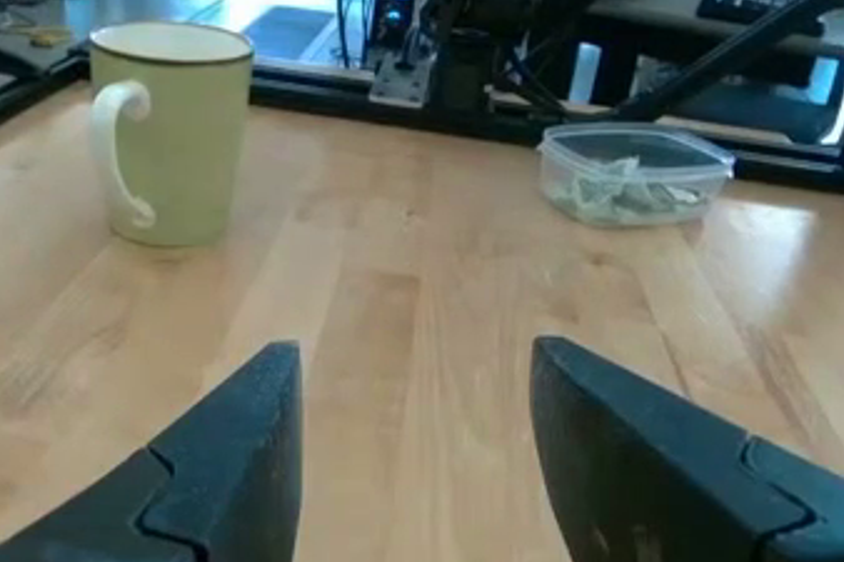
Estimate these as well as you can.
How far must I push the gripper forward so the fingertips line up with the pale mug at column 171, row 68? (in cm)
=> 33.9 cm in the pointing direction.
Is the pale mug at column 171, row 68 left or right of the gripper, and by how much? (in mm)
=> From here, 100 mm to the left.
